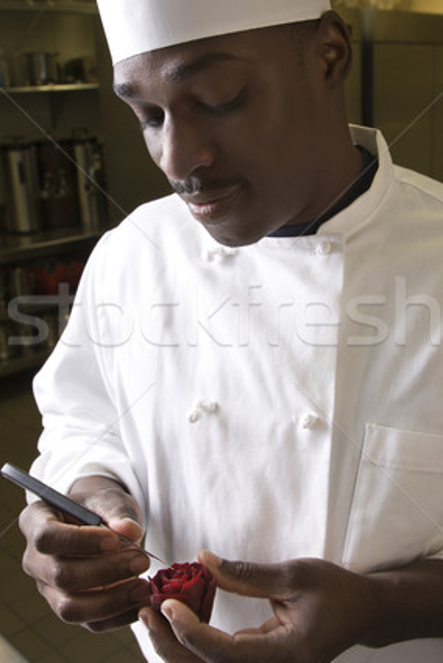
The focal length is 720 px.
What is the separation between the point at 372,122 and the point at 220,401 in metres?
4.27

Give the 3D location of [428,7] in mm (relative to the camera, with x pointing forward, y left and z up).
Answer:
(6591, -1909, 2997)

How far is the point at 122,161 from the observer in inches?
183

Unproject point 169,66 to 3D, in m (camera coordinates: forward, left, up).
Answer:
(0.71, 0.05, 0.26)

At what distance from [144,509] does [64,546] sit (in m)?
0.25

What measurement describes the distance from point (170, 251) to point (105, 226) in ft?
11.5

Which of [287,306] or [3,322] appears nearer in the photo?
[287,306]

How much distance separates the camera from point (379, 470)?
79 cm

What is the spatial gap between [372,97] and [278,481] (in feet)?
14.3

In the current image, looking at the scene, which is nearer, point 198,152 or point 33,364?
point 198,152

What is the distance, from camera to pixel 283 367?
861mm

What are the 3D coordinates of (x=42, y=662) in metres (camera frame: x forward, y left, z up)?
(2.18, 0.53, -0.99)

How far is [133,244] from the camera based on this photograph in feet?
3.45

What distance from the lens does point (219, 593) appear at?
0.89m

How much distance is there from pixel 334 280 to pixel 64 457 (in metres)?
0.44

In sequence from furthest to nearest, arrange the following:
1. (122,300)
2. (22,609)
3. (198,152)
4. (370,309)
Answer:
(22,609), (122,300), (370,309), (198,152)

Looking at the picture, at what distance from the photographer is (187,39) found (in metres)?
0.73

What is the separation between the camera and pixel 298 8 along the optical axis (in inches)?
30.3

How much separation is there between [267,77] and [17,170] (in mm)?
3746

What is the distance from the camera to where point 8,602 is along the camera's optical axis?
2.43 metres

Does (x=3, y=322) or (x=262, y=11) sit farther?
(x=3, y=322)

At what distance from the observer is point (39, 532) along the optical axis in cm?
77

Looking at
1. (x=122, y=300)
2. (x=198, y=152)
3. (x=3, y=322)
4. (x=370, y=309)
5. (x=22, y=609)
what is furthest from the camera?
(x=3, y=322)
